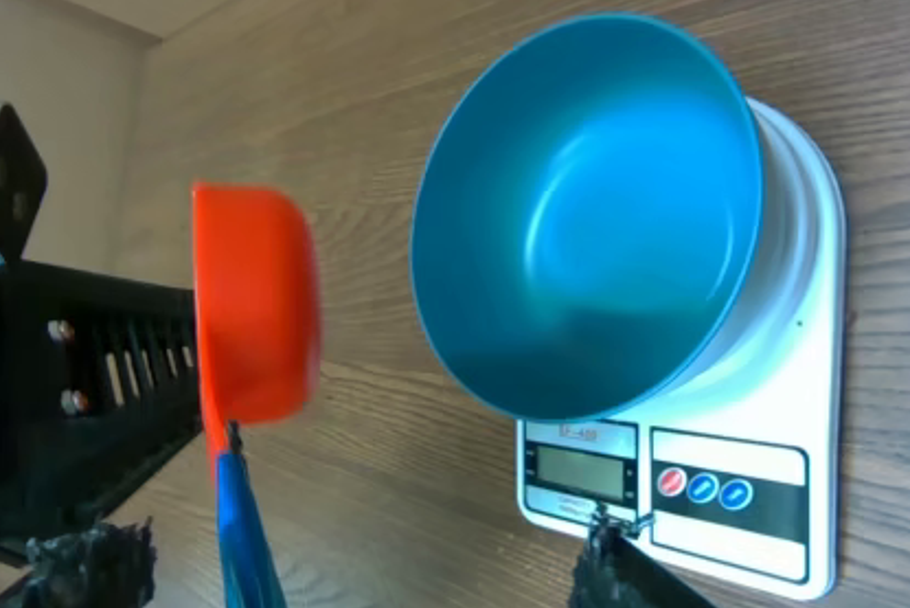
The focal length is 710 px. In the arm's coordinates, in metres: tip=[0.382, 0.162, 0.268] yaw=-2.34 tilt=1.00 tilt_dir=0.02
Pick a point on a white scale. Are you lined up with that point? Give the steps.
White scale: pixel (715, 462)
Where the gripper would land if it went straight down: (895, 491)
Gap right in the picture ≈ -0.061 m
Gap up in the picture ≈ 0.011 m
Picture right, in the arm's axes = (cos(yaw), sin(yaw)) = (cos(-2.34), sin(-2.34)) = (-0.696, -0.718)
Picture up, in the arm's axes = (-sin(yaw), cos(yaw)) = (0.718, -0.696)
Move = gap right × picture right + gap up × picture up = -0.061 × (-0.696, -0.718) + 0.011 × (0.718, -0.696) = (0.050, 0.036) m
New position = tip + move = (0.382, 0.162) + (0.050, 0.036) = (0.432, 0.198) m
Length of the move = √(0.050² + 0.036²) = 0.062 m
Lined up (within 0.02 m)? 0.062 ≥ 0.02, so no
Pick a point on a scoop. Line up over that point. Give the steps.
Scoop: pixel (253, 249)
Where the gripper would land if it went straight down: (895, 491)
Gap right in the picture ≈ -0.063 m
Gap up in the picture ≈ 0.061 m
Picture right, in the arm's axes = (cos(yaw), sin(yaw)) = (cos(-2.34), sin(-2.34)) = (-0.696, -0.718)
Picture up, in the arm's axes = (-sin(yaw), cos(yaw)) = (0.718, -0.696)
Move = gap right × picture right + gap up × picture up = -0.063 × (-0.696, -0.718) + 0.061 × (0.718, -0.696) = (0.088, 0.003) m
New position = tip + move = (0.382, 0.162) + (0.088, 0.003) = (0.470, 0.165) m
Length of the move = √(0.088² + 0.003²) = 0.088 m
Lined up before moving (within 0.02 m)? 0.088 ≥ 0.02, so no
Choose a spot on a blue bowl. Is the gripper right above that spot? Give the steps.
Blue bowl: pixel (588, 198)
Where the gripper would land if it went straight down: (895, 491)
Gap right in the picture ≈ -0.102 m
Gap up in the picture ≈ 0.137 m
Picture right, in the arm's axes = (cos(yaw), sin(yaw)) = (cos(-2.34), sin(-2.34)) = (-0.696, -0.718)
Picture up, in the arm's axes = (-sin(yaw), cos(yaw)) = (0.718, -0.696)
Move = gap right × picture right + gap up × picture up = -0.102 × (-0.696, -0.718) + 0.137 × (0.718, -0.696) = (0.169, -0.022) m
New position = tip + move = (0.382, 0.162) + (0.169, -0.022) = (0.551, 0.140) m
Length of the move = √(0.169² + (-0.022)²) = 0.170 m
Lined up (within 0.02 m)? 0.170 ≥ 0.02, so no
